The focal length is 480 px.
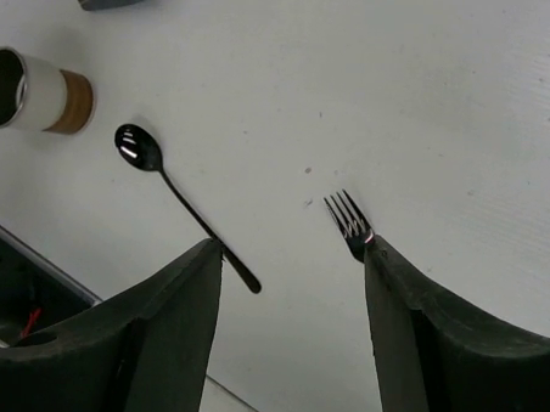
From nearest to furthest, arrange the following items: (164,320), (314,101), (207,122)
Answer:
(164,320) < (314,101) < (207,122)

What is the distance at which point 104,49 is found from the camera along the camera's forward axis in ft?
1.664

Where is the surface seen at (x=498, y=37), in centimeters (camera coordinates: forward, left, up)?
(31.8, -15.5, 11.8)

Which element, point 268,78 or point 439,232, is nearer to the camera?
point 439,232

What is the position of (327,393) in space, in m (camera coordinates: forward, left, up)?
(0.388, -0.043, -0.149)

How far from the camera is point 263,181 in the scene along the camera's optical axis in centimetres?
41.6

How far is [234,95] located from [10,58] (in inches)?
8.72

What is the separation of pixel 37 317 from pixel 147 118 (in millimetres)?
256

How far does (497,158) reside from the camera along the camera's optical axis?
1.050 ft

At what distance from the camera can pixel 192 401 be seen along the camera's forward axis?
0.374 feet

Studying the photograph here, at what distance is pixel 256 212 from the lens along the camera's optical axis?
16.51 inches

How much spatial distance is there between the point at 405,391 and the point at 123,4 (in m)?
0.501

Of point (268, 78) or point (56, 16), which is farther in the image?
point (56, 16)

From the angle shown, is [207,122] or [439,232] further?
[207,122]

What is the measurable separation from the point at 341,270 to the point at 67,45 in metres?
0.393

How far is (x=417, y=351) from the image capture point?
2.88 inches

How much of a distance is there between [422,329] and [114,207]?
46.2 cm

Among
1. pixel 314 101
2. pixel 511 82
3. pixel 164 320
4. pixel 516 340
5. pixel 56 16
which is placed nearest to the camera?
pixel 516 340

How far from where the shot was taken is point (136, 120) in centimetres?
48.5

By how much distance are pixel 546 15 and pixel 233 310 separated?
1.101 feet

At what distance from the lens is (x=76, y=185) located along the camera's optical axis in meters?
0.528

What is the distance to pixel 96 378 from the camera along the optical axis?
0.065 m

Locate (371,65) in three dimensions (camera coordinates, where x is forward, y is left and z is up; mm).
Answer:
(364, -75, 109)
